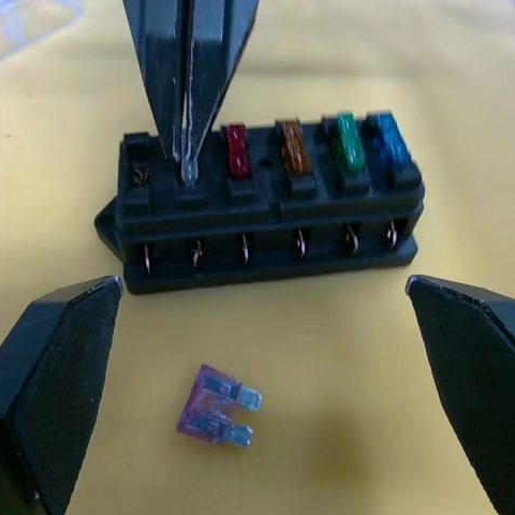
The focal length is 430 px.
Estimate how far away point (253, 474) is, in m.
0.102
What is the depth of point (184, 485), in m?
0.100
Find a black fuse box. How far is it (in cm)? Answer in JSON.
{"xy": [274, 224], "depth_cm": 12.8}
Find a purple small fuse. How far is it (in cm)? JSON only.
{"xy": [217, 394], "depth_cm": 11.2}
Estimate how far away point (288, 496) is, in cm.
9.9
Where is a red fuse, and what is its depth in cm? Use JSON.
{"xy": [236, 133], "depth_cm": 13.6}
